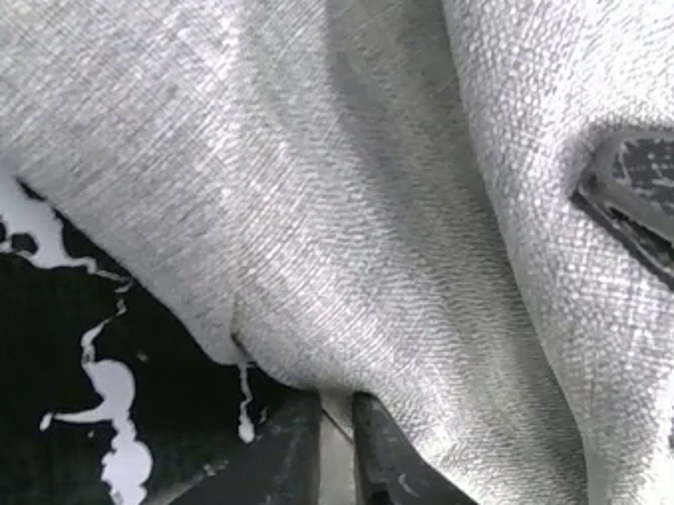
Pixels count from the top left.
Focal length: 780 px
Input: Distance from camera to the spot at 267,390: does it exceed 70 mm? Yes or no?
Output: yes
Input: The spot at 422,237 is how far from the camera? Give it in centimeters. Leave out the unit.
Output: 14.4
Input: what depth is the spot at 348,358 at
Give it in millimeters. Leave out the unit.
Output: 141
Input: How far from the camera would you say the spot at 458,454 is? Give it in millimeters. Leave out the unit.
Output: 153
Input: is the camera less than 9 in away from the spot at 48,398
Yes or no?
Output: yes
